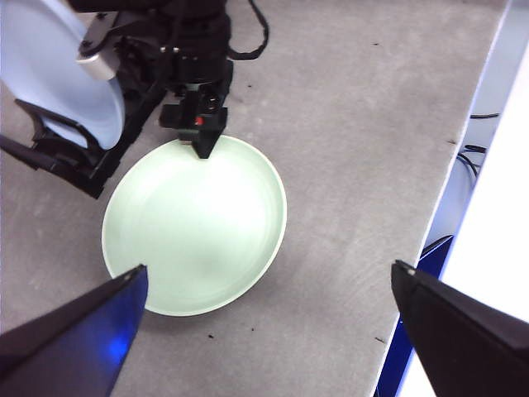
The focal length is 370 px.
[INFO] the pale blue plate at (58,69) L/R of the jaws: left
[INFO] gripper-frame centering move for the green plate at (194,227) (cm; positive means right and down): -8.4, 10.3
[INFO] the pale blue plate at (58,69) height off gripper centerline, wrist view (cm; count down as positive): -5.9
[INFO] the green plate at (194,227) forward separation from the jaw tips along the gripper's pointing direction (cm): 26.2
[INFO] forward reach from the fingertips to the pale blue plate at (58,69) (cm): 33.6
